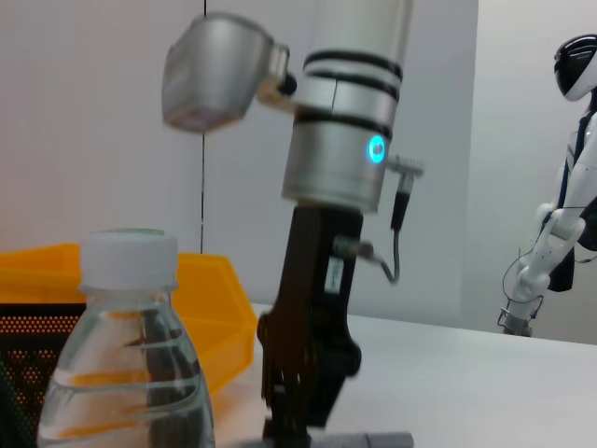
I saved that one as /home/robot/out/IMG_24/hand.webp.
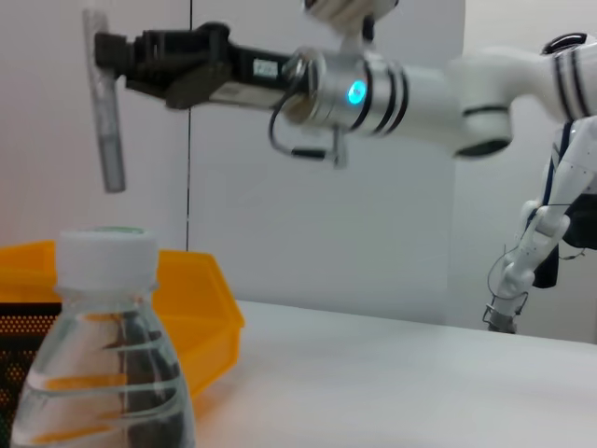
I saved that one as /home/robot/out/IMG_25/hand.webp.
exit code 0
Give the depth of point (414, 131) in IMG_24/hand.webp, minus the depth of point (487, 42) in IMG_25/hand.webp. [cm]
-147.9 cm
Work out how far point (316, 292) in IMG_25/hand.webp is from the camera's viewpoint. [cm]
83.8 cm
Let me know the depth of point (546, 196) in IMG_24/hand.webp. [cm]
222.9 cm
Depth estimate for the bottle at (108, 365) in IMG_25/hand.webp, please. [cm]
17.9 cm
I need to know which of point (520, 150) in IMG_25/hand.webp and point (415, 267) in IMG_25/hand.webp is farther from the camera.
point (520, 150) in IMG_25/hand.webp
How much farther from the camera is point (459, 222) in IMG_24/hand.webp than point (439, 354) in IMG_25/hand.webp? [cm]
14.3 cm
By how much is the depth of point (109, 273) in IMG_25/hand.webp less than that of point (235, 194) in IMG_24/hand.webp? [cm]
69.9 cm
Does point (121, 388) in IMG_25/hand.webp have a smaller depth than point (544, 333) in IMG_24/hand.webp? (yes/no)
yes
